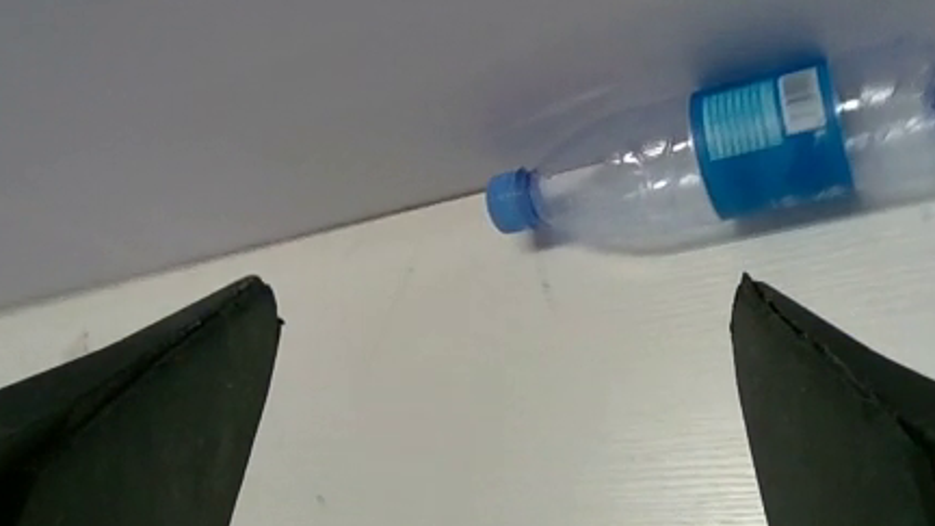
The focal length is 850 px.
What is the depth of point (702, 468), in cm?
38.2
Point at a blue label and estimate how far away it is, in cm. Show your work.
Pixel: (767, 135)
Edges: (699, 158), (839, 126)
Span in the image = √((839 - 699)² + (158 - 126)²) = 144 px
Physical span ≈ 6.0 cm
Distance = focal length × physical span / span in the image = 850 × 6.0 / 144 = 35.4 cm
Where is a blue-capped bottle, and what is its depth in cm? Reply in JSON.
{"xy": [853, 128], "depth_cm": 35.4}
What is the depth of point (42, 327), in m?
0.65
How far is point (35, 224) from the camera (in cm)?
52.3
